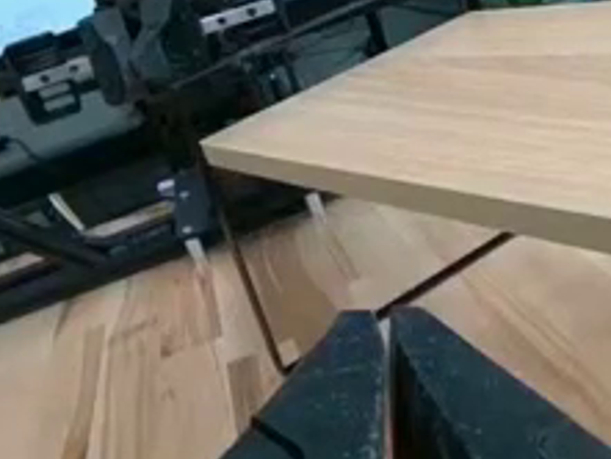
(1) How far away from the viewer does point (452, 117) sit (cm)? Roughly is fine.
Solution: About 36cm
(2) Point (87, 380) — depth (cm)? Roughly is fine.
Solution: About 60cm
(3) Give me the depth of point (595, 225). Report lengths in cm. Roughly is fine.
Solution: About 24cm
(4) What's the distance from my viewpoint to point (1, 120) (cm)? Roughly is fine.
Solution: About 122cm
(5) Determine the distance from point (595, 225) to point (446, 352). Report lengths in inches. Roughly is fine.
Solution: About 6in
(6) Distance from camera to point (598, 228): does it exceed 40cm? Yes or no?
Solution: No
